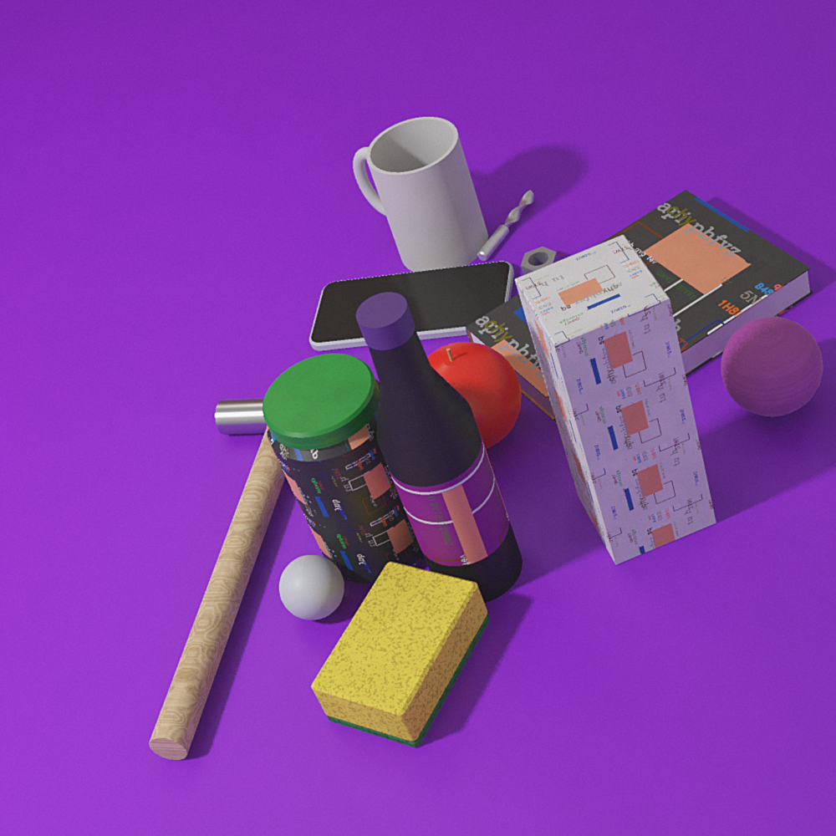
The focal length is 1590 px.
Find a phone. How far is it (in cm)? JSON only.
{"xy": [426, 298], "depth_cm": 124.9}
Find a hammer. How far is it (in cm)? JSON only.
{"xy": [221, 584], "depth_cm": 106.3}
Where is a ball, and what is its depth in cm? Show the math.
Location: (772, 366)
Edge pixels: (721, 366), (822, 366)
Span in pixels = 822 − 721 = 101 px
True span ≈ 6.5 cm
Depth = focal length × true span ÷ span in pixels = 1590 × 6.5 ÷ 101 = 102.3 cm
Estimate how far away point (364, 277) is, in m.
1.289
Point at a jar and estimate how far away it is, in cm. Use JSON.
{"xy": [339, 464], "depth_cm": 97.7}
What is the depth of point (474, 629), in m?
0.996
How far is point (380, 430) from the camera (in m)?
0.944
